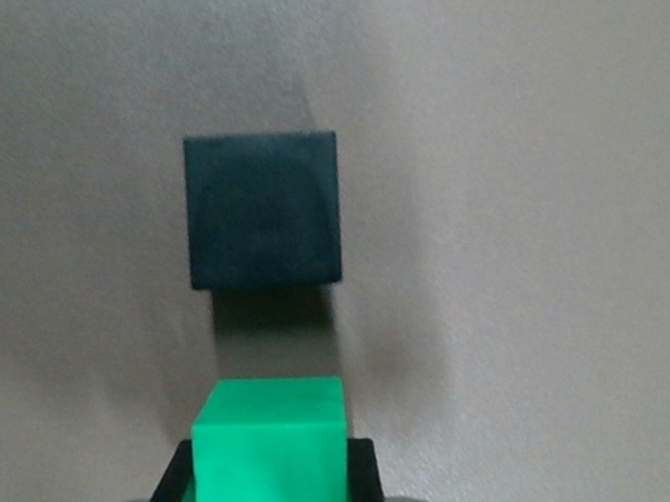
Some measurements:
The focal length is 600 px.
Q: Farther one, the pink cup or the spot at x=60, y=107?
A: Not in this picture.
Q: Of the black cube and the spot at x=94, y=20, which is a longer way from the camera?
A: The spot at x=94, y=20.
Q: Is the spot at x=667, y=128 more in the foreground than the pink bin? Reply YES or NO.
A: Pink bin not visible.
